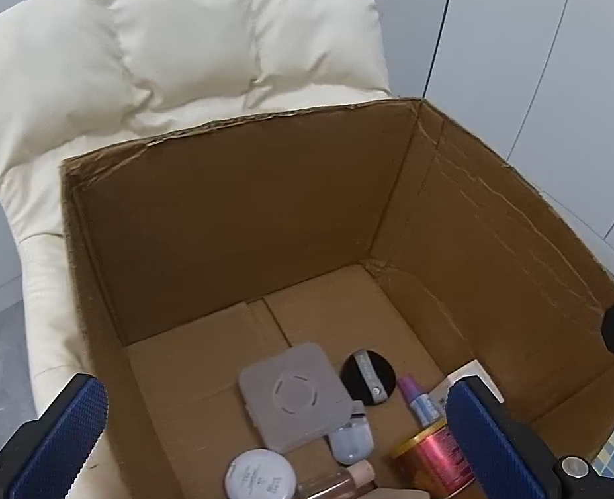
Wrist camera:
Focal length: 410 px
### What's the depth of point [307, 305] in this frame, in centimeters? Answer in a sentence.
In this image, the depth of point [307, 305] is roughly 42.5 centimeters.

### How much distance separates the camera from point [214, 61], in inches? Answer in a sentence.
Relative to the camera, point [214, 61] sits at a depth of 16.8 inches.

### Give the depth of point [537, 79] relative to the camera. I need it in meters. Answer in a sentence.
From the viewpoint of this photo, point [537, 79] is 1.130 meters away.

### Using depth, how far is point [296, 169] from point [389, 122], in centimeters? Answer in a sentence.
The vector from point [296, 169] to point [389, 122] has a length of 9.1 centimeters.

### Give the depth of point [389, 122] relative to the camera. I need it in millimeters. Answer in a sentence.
Point [389, 122] has a depth from the camera of 328 millimeters.

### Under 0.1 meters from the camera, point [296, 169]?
no

